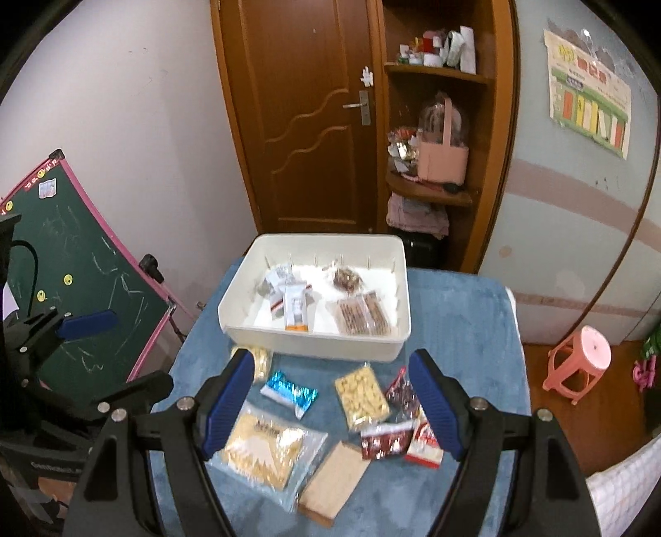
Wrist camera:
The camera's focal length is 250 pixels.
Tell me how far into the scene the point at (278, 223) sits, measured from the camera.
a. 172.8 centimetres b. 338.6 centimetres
a.
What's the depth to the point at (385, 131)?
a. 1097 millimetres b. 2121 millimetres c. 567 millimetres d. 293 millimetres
a.
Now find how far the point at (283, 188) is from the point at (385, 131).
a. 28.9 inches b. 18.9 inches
a.
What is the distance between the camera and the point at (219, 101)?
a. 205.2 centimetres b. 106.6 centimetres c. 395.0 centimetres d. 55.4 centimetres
b.
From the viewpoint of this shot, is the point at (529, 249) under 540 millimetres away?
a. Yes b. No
b.
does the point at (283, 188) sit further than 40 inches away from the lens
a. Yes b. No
a.
